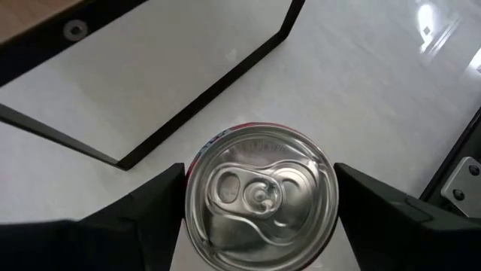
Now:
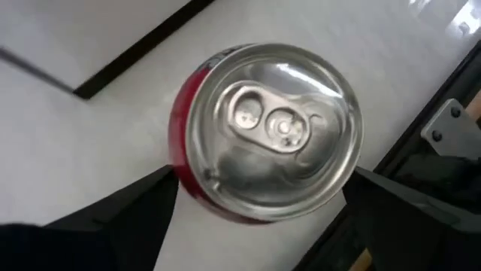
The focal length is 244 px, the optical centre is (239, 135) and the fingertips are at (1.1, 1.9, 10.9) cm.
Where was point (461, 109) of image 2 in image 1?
[479, 167]
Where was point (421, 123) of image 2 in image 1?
[440, 181]
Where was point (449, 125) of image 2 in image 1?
[469, 183]
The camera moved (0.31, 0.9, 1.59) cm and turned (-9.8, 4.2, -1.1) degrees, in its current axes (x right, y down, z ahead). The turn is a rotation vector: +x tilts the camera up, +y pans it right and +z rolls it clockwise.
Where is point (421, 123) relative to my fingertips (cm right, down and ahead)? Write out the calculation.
Same point in image 1: (440, 181)
Lens distortion: too large to triangulate
Depth by eye ≈ 21.6 cm
Right of the camera ≈ 16.3 cm
Down from the camera ≈ -1.1 cm
Offset = (right, down, depth) - fingertips = (16.3, -1.1, 21.6) - (1.1, 1.9, 10.9) = (15.2, -3.0, 10.7) cm
Between the fingers? no
